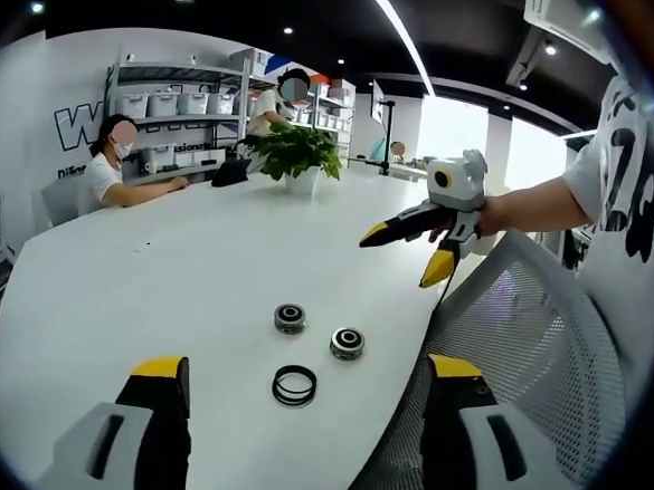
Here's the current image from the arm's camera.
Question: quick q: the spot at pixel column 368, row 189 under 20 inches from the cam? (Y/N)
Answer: N

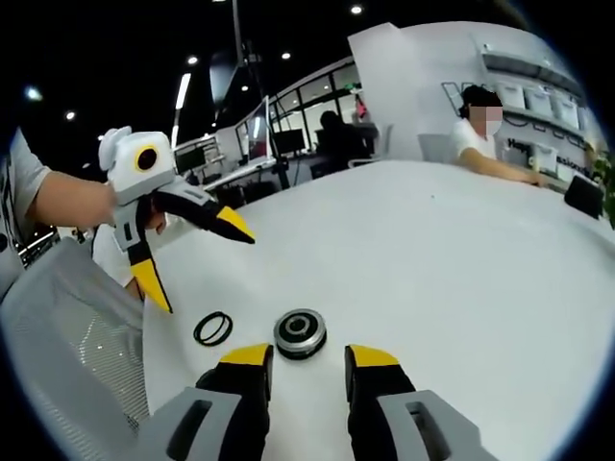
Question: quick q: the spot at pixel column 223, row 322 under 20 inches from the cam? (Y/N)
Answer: Y

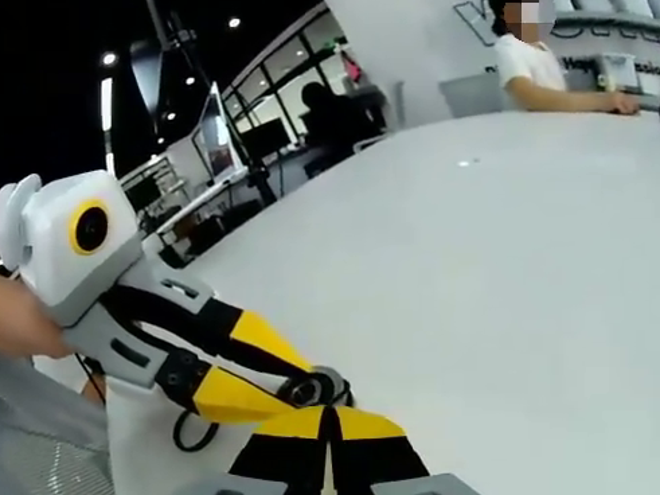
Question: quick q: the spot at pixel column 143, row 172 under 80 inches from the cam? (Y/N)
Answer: N

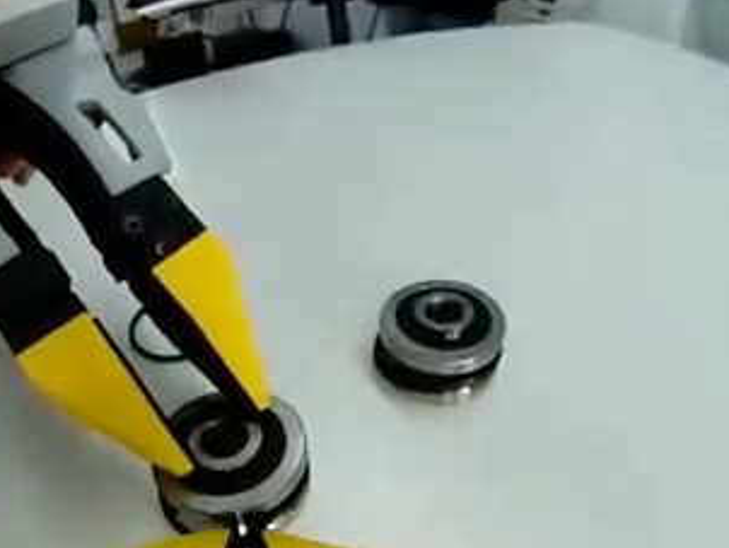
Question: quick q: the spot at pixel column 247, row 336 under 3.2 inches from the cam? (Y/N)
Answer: N

